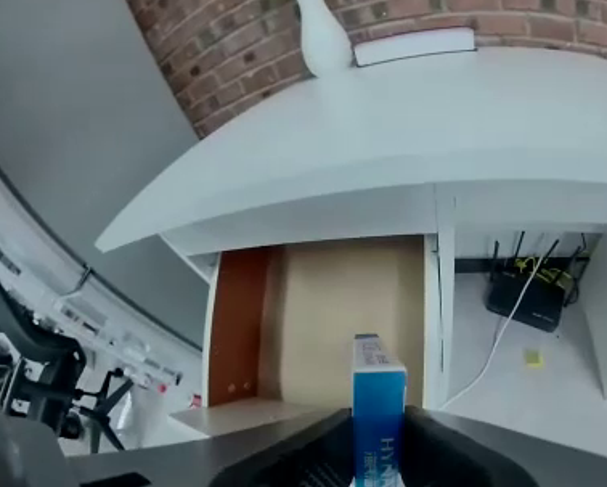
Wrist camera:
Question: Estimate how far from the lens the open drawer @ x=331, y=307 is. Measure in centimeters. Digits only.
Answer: 36.0

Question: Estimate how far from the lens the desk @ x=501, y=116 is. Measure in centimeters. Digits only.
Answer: 11.2

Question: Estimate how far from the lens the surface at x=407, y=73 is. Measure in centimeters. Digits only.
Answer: 29.0

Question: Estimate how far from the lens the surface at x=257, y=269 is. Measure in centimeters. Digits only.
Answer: 40.7

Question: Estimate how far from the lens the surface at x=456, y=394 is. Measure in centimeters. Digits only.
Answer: 54.3

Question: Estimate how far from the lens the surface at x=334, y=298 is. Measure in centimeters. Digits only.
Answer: 36.2

